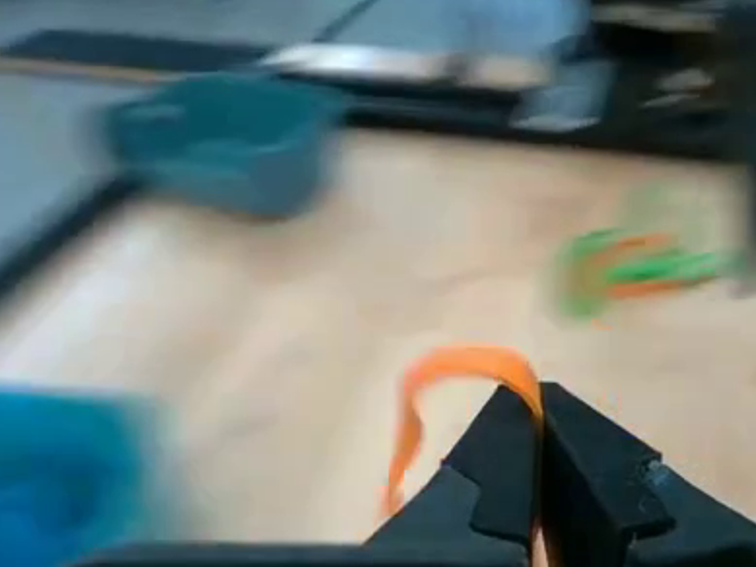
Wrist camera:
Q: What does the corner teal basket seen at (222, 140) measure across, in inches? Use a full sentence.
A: The width of the corner teal basket seen at (222, 140) is 7 in.
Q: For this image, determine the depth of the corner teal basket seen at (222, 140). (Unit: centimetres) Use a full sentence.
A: The range from the camera to the corner teal basket seen at (222, 140) is 53 cm.
